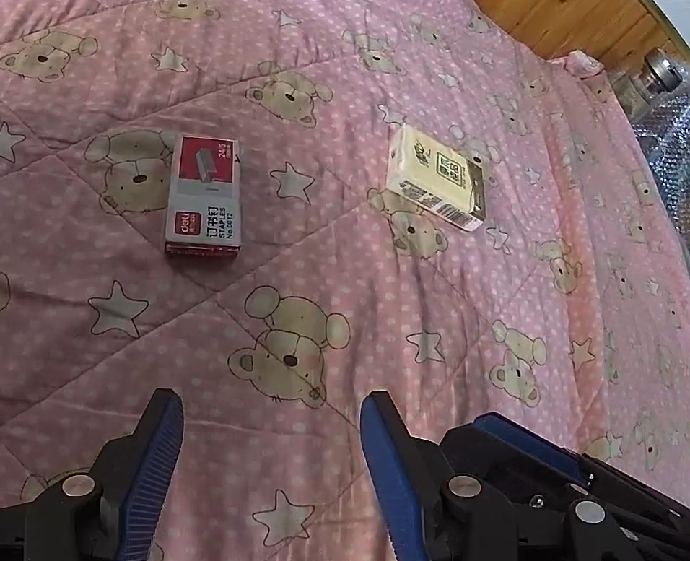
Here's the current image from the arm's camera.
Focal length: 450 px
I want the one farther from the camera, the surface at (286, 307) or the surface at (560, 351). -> surface at (560, 351)
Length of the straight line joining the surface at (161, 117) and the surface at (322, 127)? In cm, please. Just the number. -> 11.2
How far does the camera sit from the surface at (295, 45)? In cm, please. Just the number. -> 32.6
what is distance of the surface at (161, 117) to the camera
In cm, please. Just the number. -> 24.1
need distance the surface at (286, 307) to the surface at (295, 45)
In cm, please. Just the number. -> 22.6
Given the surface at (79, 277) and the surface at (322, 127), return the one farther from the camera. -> surface at (322, 127)
